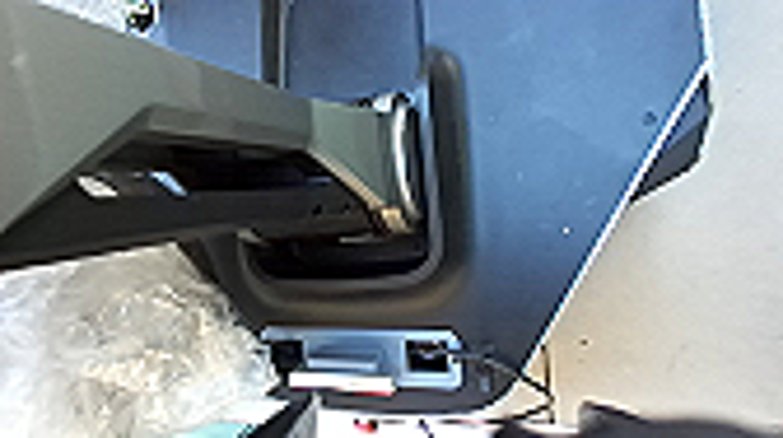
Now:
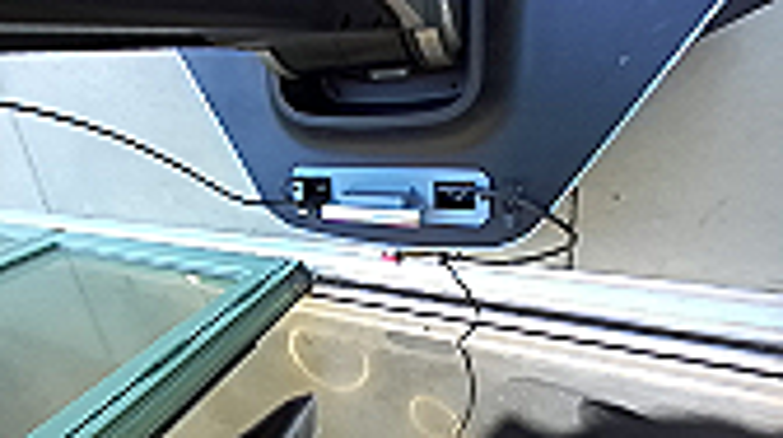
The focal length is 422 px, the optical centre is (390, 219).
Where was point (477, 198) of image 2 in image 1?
[449, 360]
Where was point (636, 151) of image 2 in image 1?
[593, 298]
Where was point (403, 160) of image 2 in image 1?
[368, 325]
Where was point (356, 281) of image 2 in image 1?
out of view
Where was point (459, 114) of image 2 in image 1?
[425, 277]
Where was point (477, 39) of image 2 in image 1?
[432, 214]
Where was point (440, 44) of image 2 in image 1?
[402, 219]
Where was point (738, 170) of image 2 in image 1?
[690, 314]
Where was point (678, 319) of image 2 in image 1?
out of view
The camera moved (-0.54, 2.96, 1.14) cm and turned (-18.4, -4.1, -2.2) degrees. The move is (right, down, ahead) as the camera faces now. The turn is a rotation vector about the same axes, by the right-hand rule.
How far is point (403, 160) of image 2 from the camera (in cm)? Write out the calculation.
In image 1: (368, 325)
Lens distortion: small
Without the rotation = (368, 325) rotated by (18.4, 4.1, 2.2) degrees = (397, 187)
Shift in y = 187 - 160 = 27 px
Pixels from centre = 187 - 219 = -32 px
Depth = (focal length * move down - pixels from centre * move ahead) / shift = (422 * 2.96 - (-32) * 1.14) / 27 = (1249.12 - (-36.48)) / 27 = 1285.6 / 27 = 47.6 cm
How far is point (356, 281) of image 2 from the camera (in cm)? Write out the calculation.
In image 1: out of view, so can't triangulate
Depth by eye: about 103.5 cm
